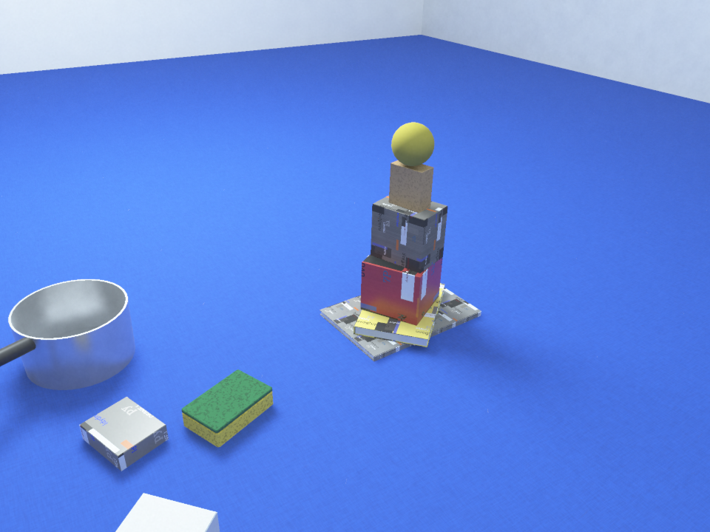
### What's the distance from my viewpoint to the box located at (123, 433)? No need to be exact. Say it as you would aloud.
eighty-two centimetres

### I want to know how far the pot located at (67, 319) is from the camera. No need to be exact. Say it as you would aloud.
one hundred five centimetres

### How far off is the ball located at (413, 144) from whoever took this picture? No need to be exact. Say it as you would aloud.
ninety-four centimetres

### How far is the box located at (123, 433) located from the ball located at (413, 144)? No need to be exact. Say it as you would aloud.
fifty-seven centimetres

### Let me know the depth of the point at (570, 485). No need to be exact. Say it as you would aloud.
seventy-nine centimetres

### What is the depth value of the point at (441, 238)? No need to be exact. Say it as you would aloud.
one hundred four centimetres

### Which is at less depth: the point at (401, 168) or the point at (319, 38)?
the point at (401, 168)

